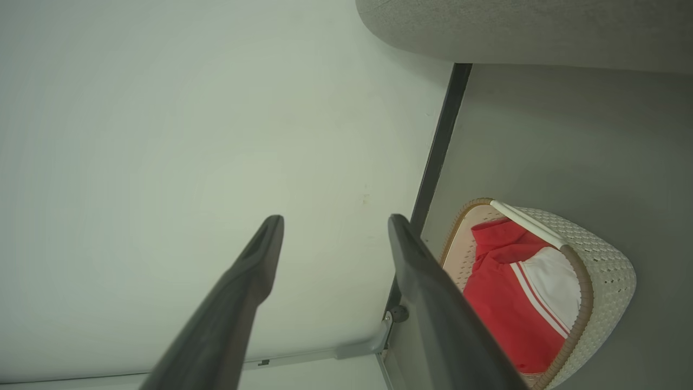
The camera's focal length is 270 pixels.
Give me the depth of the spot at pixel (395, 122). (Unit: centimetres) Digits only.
63.2
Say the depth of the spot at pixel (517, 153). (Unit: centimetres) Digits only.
49.7
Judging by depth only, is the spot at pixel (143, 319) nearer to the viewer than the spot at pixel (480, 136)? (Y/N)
N
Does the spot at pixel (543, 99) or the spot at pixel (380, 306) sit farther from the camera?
spot at pixel (380, 306)
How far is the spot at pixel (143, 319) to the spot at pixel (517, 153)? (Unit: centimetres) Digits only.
104.2
